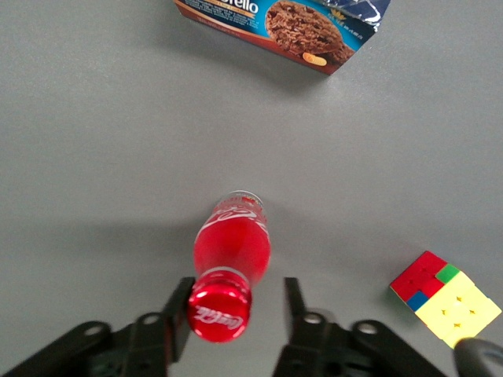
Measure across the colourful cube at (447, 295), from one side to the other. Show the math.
Actual span ≈ 5.6 cm
Opposite edges: (422, 321), (467, 276)
Span in the image = sqrt((467 - 422)^2 + (321 - 276)^2) = 64 px
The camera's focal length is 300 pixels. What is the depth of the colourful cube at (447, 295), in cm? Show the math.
Distance from the camera = focal length * actual span / span in the image = 300 * 5.6 / 64 = 26.2 cm
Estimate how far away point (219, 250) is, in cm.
16.1
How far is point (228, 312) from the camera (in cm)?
12.5
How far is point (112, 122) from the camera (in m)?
0.30
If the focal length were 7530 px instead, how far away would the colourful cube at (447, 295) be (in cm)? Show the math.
Distance from the camera = focal length * actual span / span in the image = 7530 * 5.6 / 64 = 658.9 cm
